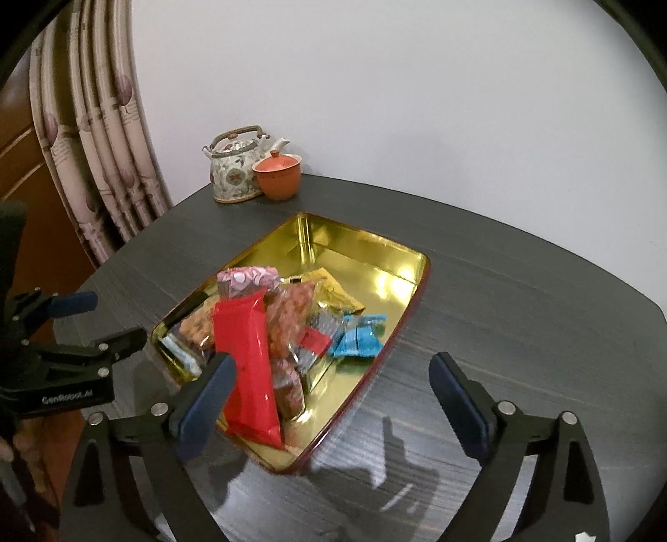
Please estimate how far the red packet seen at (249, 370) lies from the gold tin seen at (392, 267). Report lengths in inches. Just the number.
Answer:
7.7
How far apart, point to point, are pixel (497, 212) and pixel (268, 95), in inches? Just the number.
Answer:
20.2
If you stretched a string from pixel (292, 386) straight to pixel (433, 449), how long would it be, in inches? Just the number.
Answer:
4.9
